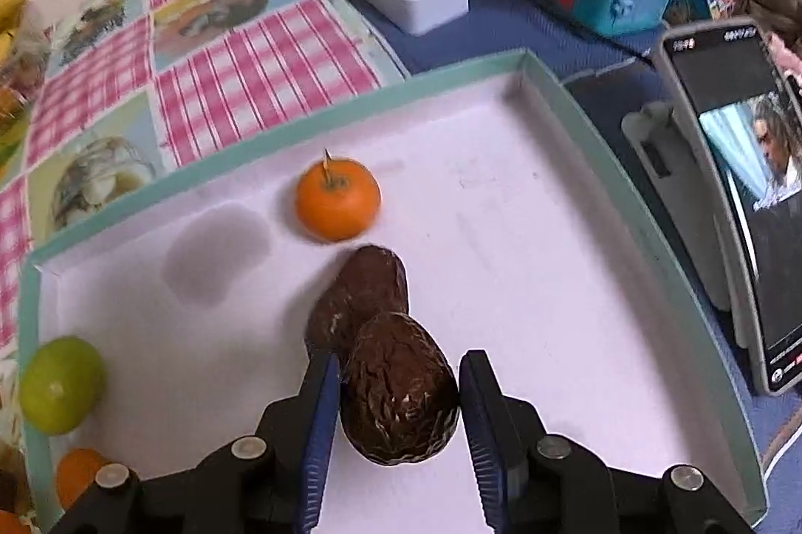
If this photo were printed across a two-page spread, which page would the propped phone be on, left or right?
A) right
B) left
A
Suppose the propped phone gets flicked horizontally so it crosses the whole picture before leaving. Does it go left or right?
A) left
B) right
A
If the two were slid sideways, each keeping its distance from the camera, until they overlapped in the picture, which of the white block at (430, 1) or the propped phone would be on top?
A) the propped phone
B) the white block
A
A robot must reject the incorrect claim about distance to the camera. Which does it reject: the propped phone is nearer or the white block at (430, 1) is nearer?
A) the propped phone is nearer
B) the white block is nearer
B
